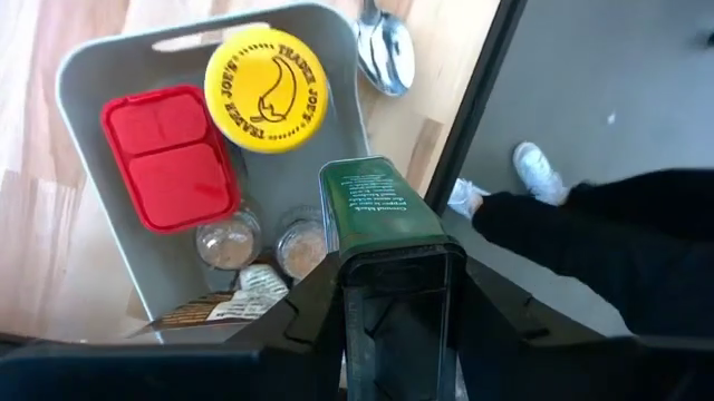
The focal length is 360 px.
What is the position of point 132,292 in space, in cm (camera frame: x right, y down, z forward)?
(-16.5, 6.4, 25.9)

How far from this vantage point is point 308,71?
147mm

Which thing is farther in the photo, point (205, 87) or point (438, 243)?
point (205, 87)

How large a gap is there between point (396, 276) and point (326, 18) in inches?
5.60

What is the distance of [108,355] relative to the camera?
1.40 inches

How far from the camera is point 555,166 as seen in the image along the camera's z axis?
4.168 ft

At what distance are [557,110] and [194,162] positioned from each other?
1325mm

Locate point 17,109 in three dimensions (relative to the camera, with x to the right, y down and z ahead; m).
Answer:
(-0.211, -0.058, 0.220)

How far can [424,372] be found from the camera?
98 mm

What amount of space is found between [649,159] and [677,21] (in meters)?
0.475

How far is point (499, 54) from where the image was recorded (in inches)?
10.88

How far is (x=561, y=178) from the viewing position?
128.8 centimetres

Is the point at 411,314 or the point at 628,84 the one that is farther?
the point at 628,84

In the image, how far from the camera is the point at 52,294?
0.249 meters

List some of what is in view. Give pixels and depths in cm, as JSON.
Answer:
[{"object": "grey tray", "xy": [95, 78], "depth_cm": 17.2}, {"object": "green packet", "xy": [374, 212], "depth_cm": 10.6}]

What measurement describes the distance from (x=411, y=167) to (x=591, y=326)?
5.326ft

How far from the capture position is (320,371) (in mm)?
69

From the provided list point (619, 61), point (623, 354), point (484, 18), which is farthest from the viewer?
point (619, 61)
